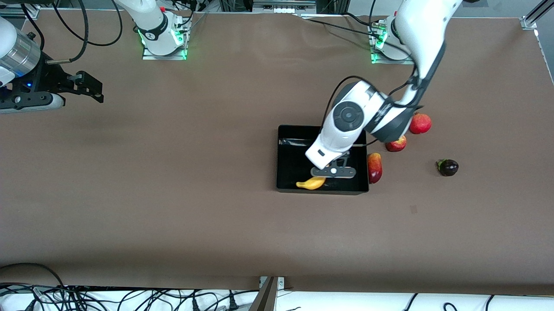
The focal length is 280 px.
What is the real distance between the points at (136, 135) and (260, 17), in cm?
76.8
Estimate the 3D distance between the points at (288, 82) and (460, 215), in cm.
84.1
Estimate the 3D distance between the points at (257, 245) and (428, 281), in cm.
59.8
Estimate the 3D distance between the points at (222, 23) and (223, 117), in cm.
48.8
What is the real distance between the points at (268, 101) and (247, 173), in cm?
32.3
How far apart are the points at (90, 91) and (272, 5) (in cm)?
190.4
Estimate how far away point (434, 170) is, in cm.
109.0
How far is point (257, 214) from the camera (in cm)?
103.8
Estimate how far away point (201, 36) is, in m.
1.30
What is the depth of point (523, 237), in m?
1.01
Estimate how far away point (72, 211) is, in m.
1.04
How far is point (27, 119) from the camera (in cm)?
116.3
